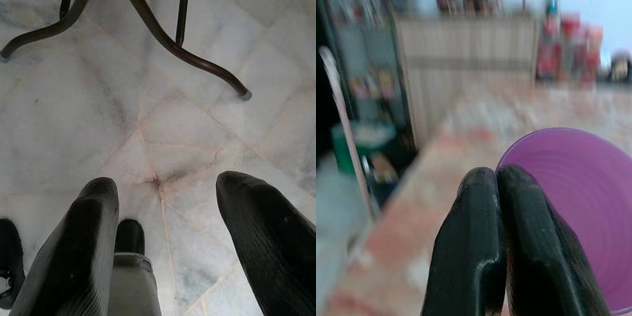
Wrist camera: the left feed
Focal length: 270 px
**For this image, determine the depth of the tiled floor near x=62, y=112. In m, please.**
0.657 m

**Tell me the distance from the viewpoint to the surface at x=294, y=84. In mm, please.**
724 mm

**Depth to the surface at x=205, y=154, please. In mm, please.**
672 mm

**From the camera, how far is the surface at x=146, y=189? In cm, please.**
64.5 cm

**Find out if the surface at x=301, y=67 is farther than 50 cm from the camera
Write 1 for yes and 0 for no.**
1

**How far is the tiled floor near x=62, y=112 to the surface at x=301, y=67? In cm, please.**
64.6 cm

